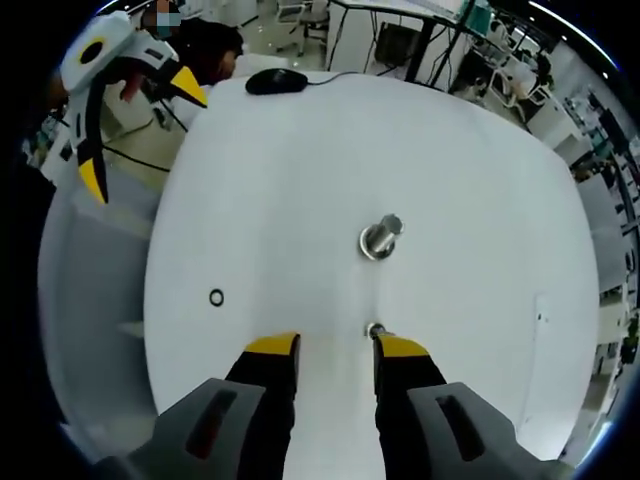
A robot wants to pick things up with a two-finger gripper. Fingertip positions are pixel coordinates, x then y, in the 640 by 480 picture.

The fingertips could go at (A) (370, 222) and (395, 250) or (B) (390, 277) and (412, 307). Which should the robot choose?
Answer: A

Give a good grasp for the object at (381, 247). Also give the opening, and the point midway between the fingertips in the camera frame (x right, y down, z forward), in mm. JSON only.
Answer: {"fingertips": [[365, 221], [399, 252]], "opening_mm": 41, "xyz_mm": [48, -7, 183]}

